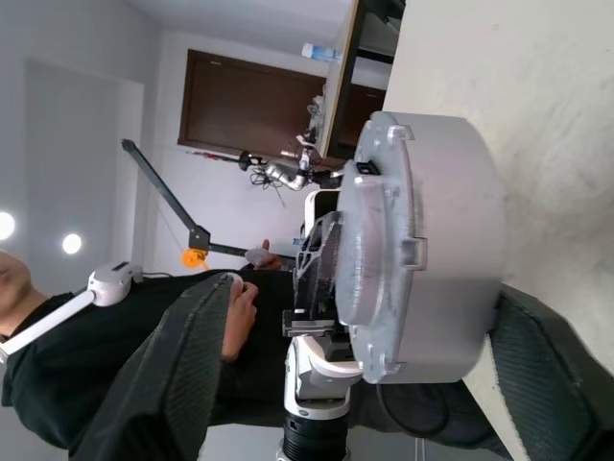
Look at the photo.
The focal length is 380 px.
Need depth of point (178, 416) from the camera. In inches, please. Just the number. 2.6
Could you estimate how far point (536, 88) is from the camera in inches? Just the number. 9.6
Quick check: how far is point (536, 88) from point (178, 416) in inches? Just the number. 10.9
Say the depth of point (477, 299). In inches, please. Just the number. 3.3
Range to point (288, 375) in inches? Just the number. 11.2
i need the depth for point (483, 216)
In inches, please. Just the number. 3.2
